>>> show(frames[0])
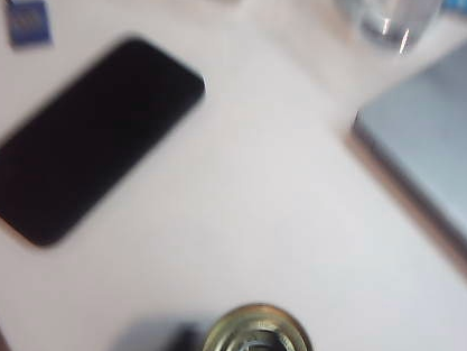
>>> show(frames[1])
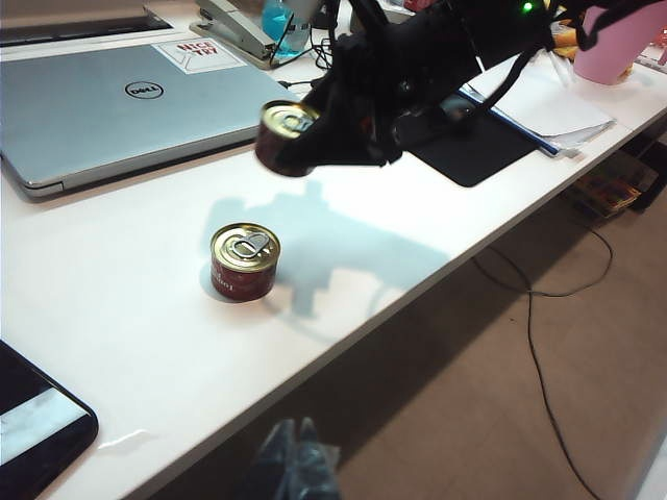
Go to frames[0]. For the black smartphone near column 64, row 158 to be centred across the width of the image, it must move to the right.
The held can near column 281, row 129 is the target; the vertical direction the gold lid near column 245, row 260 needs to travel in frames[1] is up.
